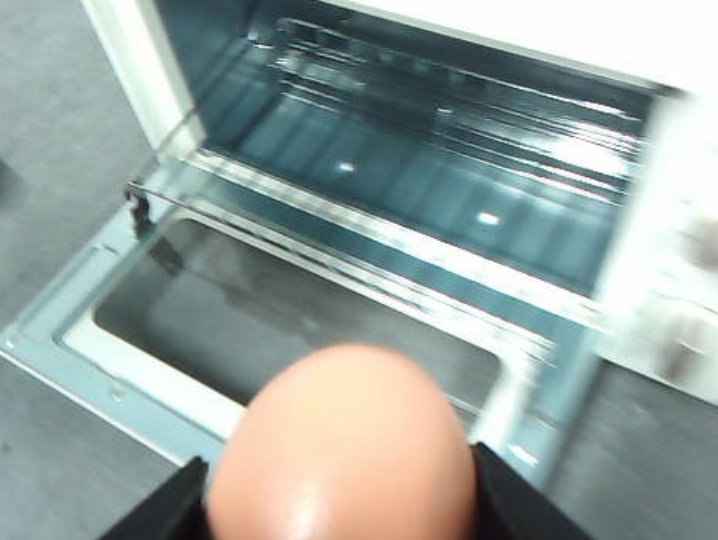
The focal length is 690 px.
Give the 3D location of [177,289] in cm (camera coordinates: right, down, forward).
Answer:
(-11.5, 1.2, 43.8)

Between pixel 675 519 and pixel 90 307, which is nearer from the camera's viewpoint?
pixel 675 519

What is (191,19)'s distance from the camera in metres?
0.403

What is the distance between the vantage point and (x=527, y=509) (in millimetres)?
95

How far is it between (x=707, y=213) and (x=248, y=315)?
260mm

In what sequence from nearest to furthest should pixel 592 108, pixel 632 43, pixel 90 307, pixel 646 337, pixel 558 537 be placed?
pixel 558 537
pixel 632 43
pixel 646 337
pixel 592 108
pixel 90 307

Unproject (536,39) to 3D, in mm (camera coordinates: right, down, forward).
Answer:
(60, -78, 242)

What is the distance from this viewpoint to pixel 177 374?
39.6cm

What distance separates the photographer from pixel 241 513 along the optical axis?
0.299ft

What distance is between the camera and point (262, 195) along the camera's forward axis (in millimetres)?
443

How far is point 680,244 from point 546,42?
0.314 feet

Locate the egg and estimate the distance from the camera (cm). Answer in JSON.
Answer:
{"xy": [341, 513], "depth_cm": 8.8}

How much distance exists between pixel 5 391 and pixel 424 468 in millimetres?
384

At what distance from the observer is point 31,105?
555 millimetres

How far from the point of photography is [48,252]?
465 millimetres

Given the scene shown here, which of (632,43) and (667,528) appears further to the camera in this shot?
(667,528)

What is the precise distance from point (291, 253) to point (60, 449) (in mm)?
178

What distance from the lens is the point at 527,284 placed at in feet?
1.161
